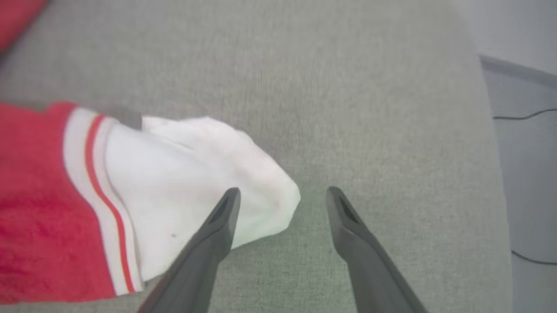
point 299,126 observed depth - 6.6 in
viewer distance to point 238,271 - 5.4 in
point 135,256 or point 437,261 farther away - point 437,261
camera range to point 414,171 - 6.7 in
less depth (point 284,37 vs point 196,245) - point 196,245
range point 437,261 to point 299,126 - 5.8 in
